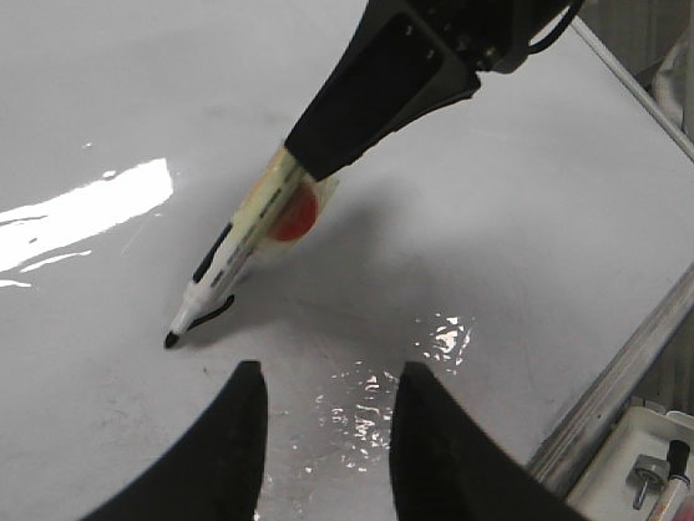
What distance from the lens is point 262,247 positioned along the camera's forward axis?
0.259 metres

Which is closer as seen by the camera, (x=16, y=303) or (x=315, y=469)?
(x=16, y=303)

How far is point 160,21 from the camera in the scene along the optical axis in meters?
0.330

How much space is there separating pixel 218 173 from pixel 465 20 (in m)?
0.146

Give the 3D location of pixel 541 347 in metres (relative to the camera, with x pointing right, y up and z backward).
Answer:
(0.109, -0.048, -0.354)

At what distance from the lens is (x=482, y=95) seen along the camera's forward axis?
44.7 centimetres

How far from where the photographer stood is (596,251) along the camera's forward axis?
42.2 centimetres

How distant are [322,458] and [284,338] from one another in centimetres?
5.4

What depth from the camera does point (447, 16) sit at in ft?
0.687

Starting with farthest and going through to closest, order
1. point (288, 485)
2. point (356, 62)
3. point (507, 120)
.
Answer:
point (507, 120) > point (288, 485) > point (356, 62)

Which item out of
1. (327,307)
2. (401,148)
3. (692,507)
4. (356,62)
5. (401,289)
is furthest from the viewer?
(692,507)

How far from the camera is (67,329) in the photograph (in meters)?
0.242

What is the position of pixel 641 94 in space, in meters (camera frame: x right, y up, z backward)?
(0.272, 0.155, -0.576)

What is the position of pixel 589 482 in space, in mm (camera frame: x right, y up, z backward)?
(196, -179, -516)

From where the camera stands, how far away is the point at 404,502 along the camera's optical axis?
0.334ft

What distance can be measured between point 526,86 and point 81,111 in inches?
13.24

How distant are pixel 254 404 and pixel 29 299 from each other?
17.9cm

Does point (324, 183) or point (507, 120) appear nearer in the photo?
point (324, 183)

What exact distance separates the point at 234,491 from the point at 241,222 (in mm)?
173

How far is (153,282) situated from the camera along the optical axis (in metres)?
0.266

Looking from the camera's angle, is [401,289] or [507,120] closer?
[401,289]

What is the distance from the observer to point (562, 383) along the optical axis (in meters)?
0.353

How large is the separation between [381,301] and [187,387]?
4.31 inches
